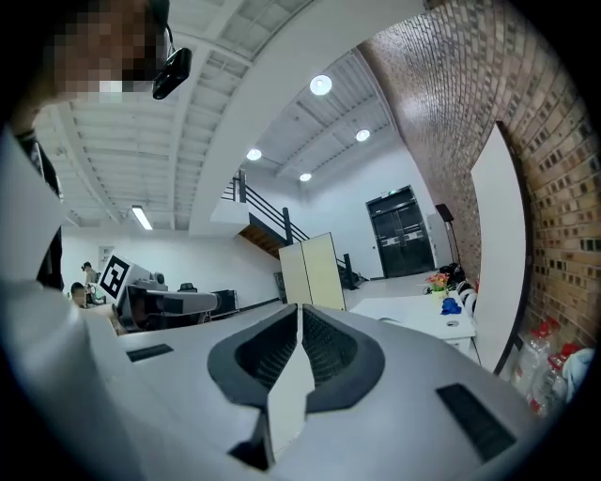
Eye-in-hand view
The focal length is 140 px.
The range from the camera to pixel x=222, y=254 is 13.7 feet.
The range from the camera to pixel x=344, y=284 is 16.5 feet.
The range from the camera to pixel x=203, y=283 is 11.5 feet.
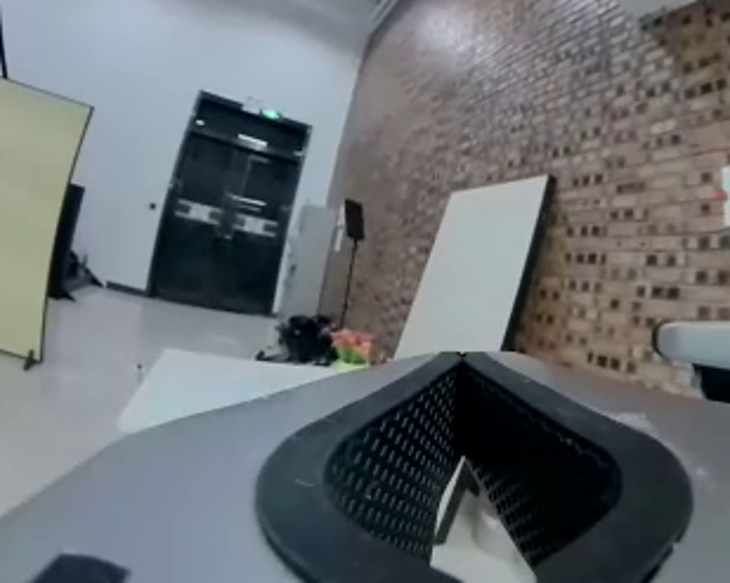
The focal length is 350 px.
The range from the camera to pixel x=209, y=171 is 18.0 feet.
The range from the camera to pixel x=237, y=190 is 18.7 feet.
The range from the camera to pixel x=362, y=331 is 12.2 feet.
